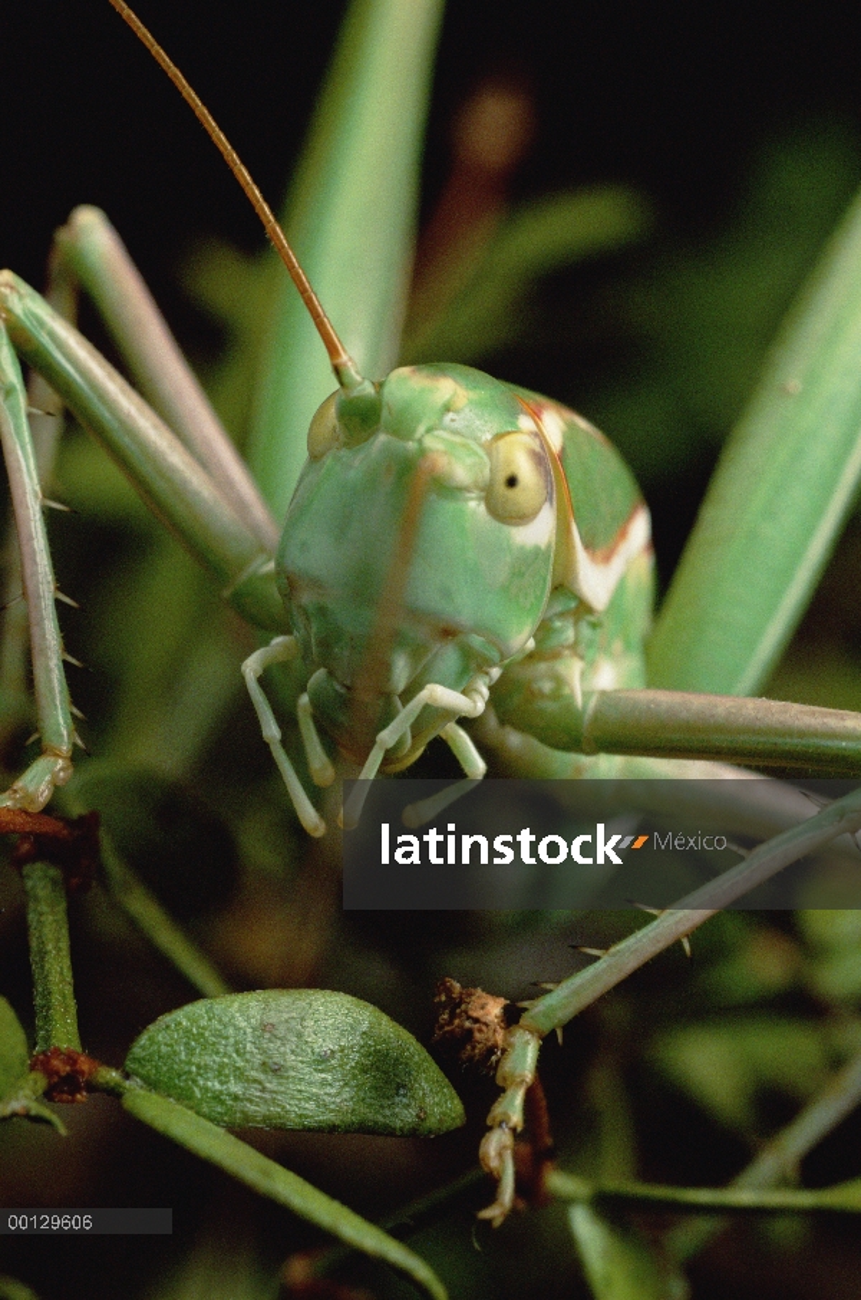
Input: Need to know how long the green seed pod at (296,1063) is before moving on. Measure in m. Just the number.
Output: 0.011
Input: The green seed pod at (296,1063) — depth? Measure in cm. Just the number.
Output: 5.0
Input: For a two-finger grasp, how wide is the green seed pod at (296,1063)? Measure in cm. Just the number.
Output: 0.4
